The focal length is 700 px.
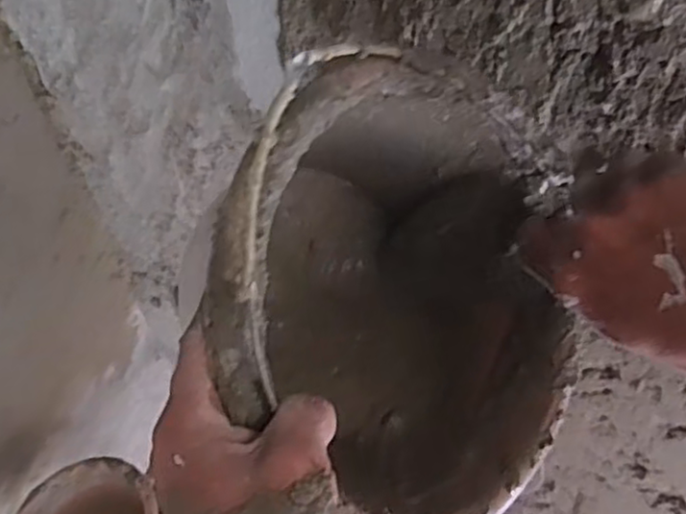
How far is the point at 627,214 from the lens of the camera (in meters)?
0.281

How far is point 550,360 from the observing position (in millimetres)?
427

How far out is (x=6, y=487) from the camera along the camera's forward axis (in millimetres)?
1454

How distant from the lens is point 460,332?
18.45 inches

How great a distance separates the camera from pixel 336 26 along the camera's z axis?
54.6 centimetres

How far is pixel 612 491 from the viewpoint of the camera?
888mm

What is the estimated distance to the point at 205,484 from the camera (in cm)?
25.7

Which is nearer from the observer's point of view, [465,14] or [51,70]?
[465,14]

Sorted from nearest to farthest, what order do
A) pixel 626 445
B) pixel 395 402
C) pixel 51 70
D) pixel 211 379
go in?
1. pixel 211 379
2. pixel 395 402
3. pixel 626 445
4. pixel 51 70

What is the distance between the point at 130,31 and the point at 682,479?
0.788 meters

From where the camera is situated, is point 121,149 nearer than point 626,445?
No

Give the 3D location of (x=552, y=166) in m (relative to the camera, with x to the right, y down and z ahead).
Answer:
(0.126, -0.054, 0.406)

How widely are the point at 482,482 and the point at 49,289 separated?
1.106 meters

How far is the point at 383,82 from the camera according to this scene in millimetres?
335

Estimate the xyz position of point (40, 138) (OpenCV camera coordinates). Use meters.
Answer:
(-0.468, -0.186, 1.108)

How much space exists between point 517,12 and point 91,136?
2.559ft

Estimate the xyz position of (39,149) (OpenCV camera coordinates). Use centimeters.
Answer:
(-47.4, -17.1, 111.9)

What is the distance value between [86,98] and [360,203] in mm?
611

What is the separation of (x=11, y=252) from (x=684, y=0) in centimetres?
111.8

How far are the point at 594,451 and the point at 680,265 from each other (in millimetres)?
630

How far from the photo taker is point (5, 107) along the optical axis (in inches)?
40.61

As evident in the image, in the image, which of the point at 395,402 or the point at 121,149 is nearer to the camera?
the point at 395,402

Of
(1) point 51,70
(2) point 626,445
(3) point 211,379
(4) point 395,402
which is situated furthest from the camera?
(1) point 51,70
